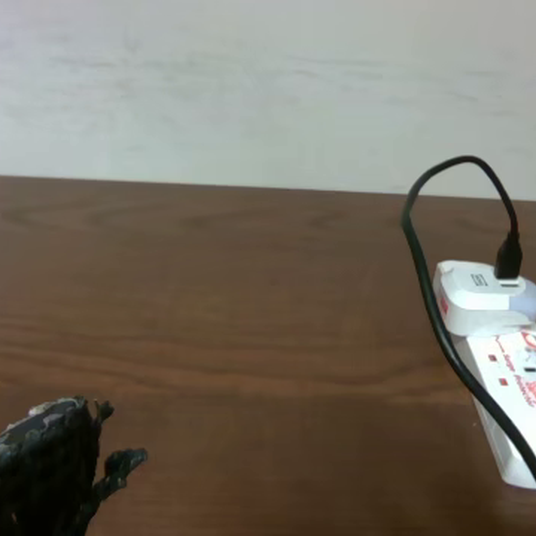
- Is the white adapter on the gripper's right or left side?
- Right.
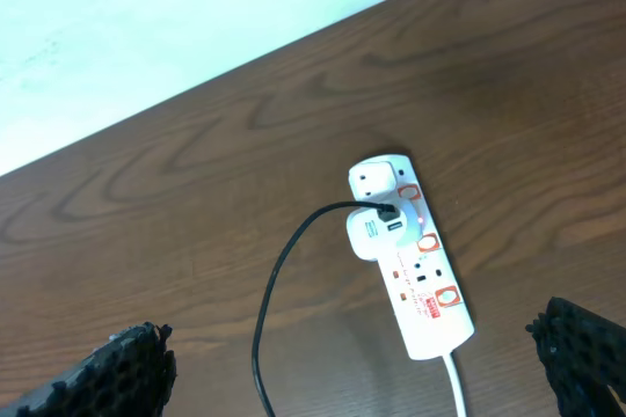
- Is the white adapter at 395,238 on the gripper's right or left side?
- Right.
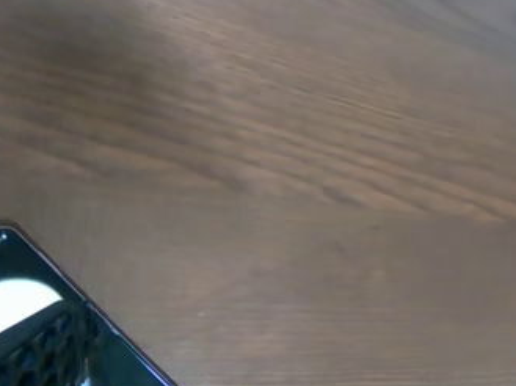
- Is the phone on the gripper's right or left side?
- Left.
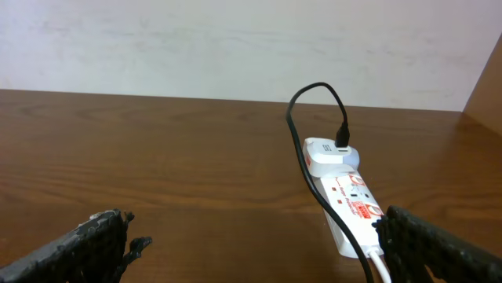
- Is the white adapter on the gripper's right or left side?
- Right.
